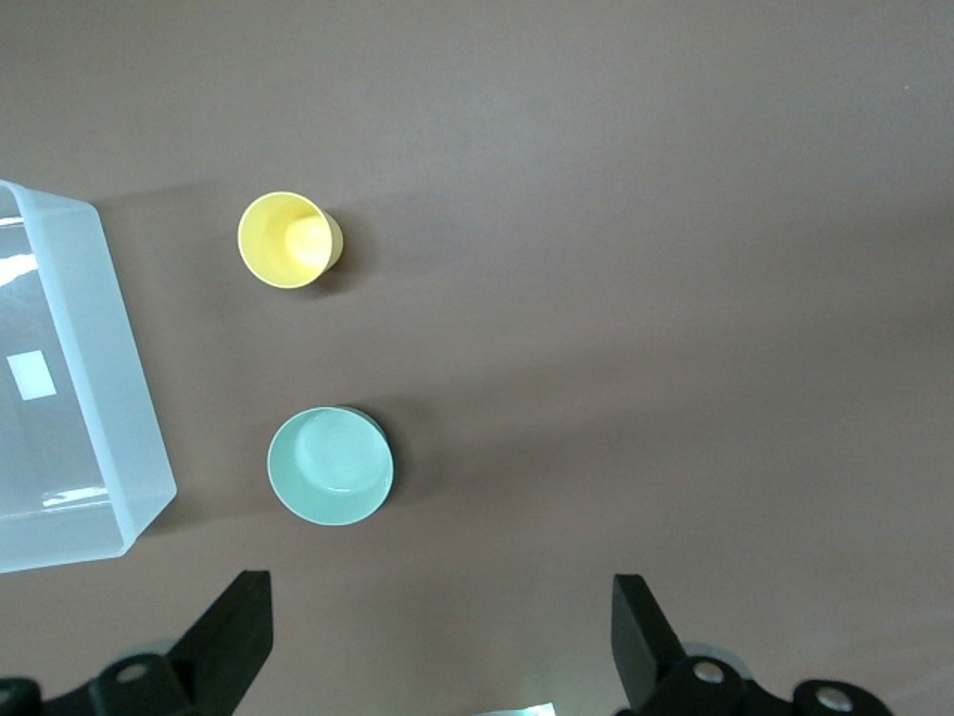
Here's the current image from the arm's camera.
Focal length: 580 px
Is the width of the bowl seen at <331, 467> greater than 10 inches? Yes or no?

no

With respect to the cup seen at <286, 240>, does the bowl seen at <331, 467> appear down or up in the frame?

down

State which way the cup seen at <286, 240> must move sideways for it to be horizontally centred in the photo.

right

